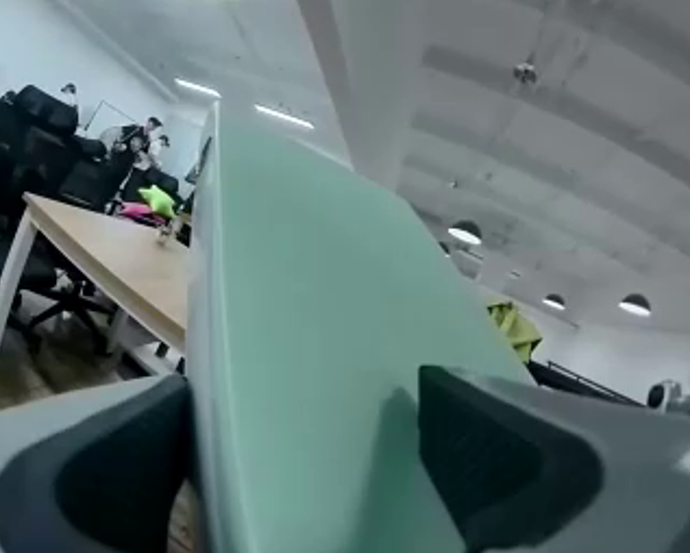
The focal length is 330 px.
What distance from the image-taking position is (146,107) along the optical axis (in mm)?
5449

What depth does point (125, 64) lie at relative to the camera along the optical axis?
15.204 ft

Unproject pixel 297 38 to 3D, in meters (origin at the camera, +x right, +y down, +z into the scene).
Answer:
(-0.633, -3.396, 3.878)

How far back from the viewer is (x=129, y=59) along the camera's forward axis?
4636 mm

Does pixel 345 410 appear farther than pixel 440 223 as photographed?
No

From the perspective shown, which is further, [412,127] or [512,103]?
[412,127]

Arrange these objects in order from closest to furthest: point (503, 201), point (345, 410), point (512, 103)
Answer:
point (345, 410) → point (512, 103) → point (503, 201)

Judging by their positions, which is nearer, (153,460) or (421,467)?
(153,460)

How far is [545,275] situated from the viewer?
714.4 cm

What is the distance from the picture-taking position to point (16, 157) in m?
1.040

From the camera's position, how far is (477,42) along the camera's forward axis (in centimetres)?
278.7

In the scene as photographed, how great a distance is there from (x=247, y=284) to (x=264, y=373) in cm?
2.8

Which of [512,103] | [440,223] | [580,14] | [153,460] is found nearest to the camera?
[153,460]

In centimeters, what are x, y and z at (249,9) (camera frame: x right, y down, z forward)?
(-128.2, -368.6, 349.4)

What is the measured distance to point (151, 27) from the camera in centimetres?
428.6

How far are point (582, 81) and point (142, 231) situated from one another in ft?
13.515

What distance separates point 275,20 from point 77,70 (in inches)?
147.77

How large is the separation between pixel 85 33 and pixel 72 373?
19.997 feet

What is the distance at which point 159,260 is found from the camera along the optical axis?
109.7 cm

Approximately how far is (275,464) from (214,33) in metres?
6.237

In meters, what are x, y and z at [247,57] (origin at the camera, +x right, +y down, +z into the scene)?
(-1.695, -3.845, 4.798)

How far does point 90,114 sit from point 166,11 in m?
2.348

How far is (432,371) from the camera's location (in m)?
0.097
